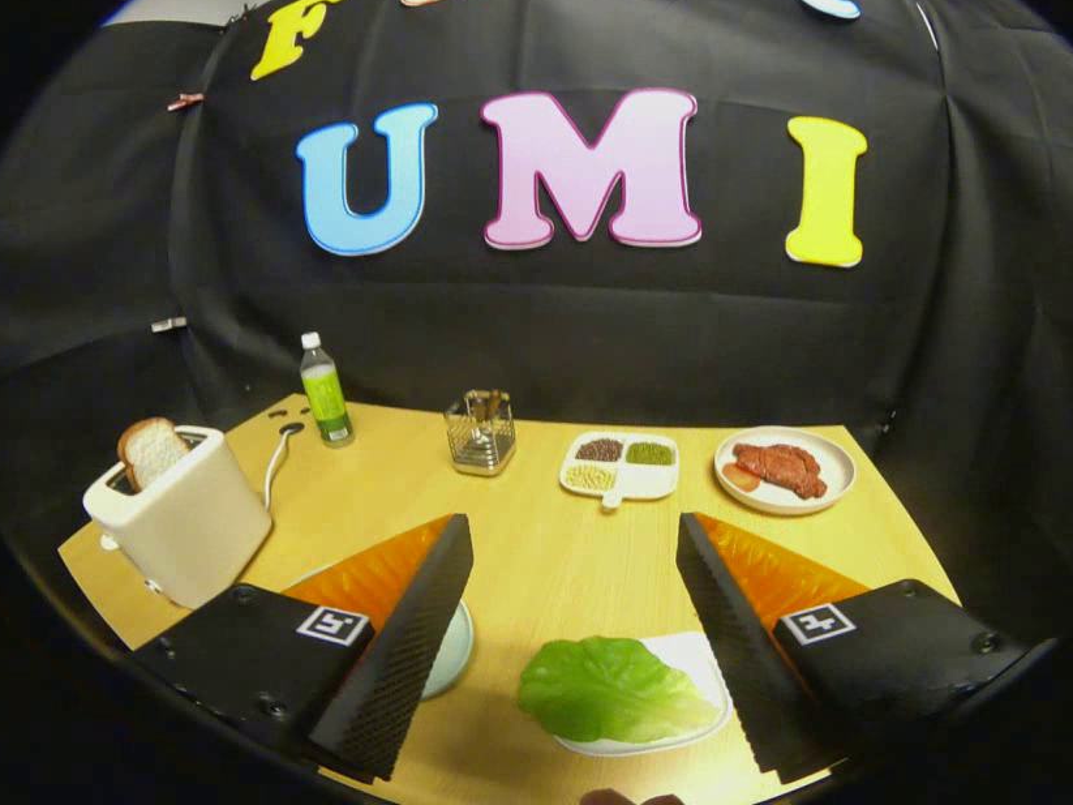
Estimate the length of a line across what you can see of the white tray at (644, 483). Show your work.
True size: about 15.9 cm
Opposite edges: (563, 466), (678, 475)
Apparent size = sqrt((678 - 563)^2 + (475 - 466)^2) = 115 px
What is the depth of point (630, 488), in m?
0.51
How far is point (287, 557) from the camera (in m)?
0.35
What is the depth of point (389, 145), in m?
0.65
